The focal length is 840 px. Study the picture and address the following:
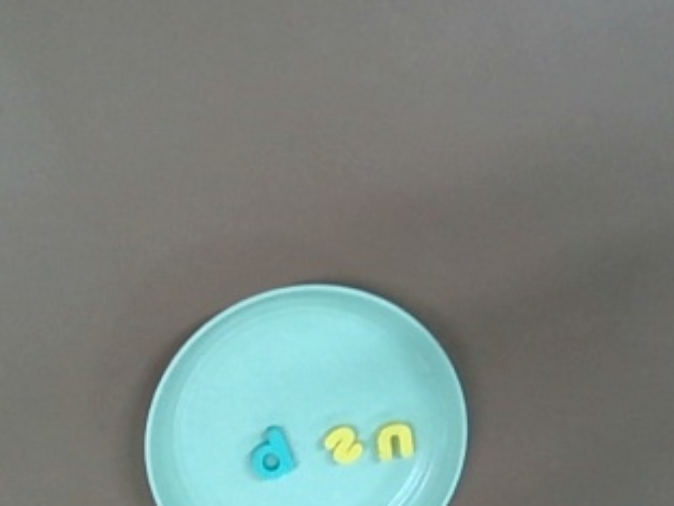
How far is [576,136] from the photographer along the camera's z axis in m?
0.528

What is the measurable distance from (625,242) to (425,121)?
156 millimetres

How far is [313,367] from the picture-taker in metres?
0.513

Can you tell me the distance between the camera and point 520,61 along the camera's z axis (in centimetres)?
51.5

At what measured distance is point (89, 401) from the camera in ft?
1.620

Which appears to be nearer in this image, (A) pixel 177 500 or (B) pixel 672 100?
(A) pixel 177 500

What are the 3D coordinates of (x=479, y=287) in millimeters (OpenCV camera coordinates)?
(90, 23, 529)

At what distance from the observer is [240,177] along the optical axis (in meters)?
0.494

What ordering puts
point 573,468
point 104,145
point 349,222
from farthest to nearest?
point 573,468, point 349,222, point 104,145

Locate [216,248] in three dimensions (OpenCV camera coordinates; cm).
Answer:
(-7.1, -0.1, 49.6)

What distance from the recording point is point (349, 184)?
506mm

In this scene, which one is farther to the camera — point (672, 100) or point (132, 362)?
point (672, 100)

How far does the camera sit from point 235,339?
0.499m

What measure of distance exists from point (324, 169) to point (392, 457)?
0.187 meters

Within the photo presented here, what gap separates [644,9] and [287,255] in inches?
10.40

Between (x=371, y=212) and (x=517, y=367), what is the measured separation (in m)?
0.143

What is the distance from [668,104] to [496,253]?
143mm

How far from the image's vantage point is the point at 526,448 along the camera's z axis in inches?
21.72

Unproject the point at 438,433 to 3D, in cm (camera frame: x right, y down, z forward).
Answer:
(6.5, 11.6, 52.5)

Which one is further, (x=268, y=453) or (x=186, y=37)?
(x=268, y=453)

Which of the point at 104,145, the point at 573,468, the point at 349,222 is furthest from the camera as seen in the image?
the point at 573,468

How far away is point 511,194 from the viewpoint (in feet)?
1.724

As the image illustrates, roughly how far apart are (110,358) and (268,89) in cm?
18.2
